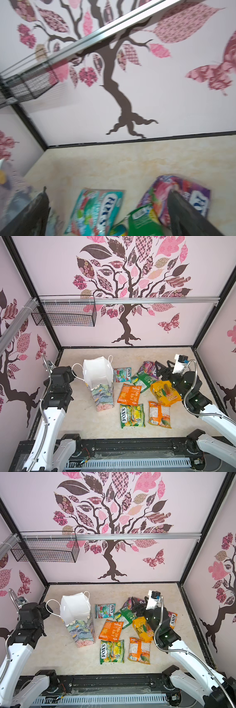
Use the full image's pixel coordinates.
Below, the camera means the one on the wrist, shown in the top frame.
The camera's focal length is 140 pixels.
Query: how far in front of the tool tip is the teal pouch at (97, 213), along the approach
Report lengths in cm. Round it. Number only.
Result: 16
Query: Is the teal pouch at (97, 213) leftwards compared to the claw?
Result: yep
